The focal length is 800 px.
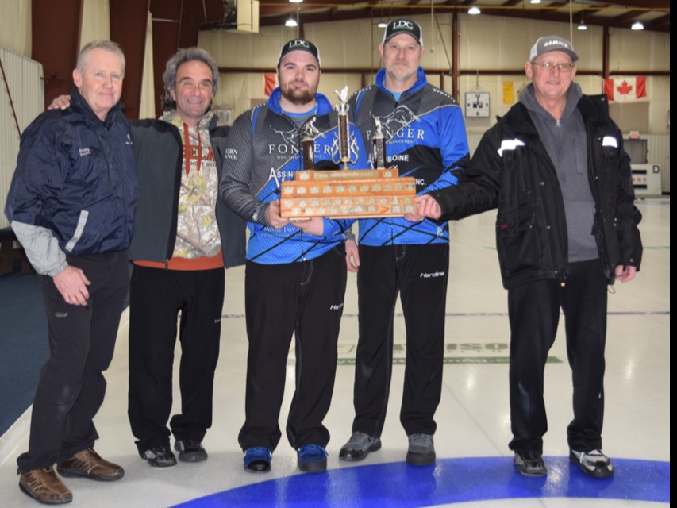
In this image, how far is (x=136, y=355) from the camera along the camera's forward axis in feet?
11.3

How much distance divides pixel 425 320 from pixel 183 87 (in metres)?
1.42

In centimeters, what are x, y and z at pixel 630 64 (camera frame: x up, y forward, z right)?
(677, 2897, 1044)

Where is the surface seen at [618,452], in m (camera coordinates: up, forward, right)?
(-0.87, 3.55, 1.23)

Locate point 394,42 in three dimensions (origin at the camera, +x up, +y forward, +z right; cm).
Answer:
(88, 334, 23)

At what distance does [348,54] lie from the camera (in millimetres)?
27653

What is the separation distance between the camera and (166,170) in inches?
131

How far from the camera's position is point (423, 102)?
11.1 feet

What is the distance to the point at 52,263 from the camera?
2.88m

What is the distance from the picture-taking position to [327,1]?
85.0ft

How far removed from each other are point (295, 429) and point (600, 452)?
4.12ft

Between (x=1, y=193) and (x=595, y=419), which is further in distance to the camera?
(x=1, y=193)

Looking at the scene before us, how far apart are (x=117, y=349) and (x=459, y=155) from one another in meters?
3.41

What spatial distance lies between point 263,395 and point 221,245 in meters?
0.66

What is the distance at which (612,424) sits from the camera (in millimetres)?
3960

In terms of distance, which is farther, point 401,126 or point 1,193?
point 1,193

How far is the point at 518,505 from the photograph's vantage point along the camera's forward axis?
2.98 m

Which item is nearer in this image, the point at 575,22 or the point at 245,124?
the point at 245,124

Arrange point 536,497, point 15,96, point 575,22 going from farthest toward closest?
point 575,22 > point 15,96 > point 536,497

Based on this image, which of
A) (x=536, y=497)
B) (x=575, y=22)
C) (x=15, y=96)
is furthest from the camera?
(x=575, y=22)

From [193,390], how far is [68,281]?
2.82 feet

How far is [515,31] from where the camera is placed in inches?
1114

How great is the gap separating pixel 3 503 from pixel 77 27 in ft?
27.1
